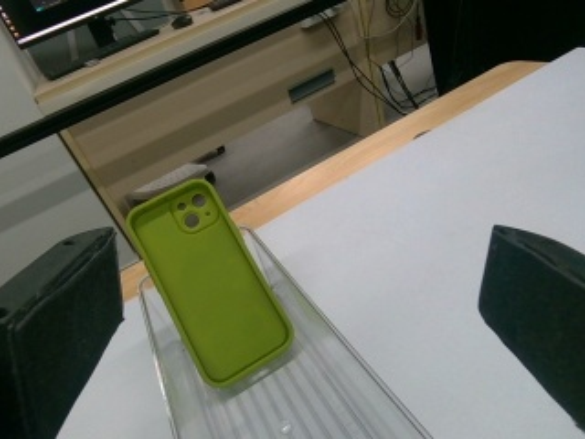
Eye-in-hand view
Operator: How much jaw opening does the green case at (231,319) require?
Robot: 0.074 m
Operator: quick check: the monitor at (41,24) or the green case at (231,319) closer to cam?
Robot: The green case
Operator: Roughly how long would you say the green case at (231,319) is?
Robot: 0.154 m
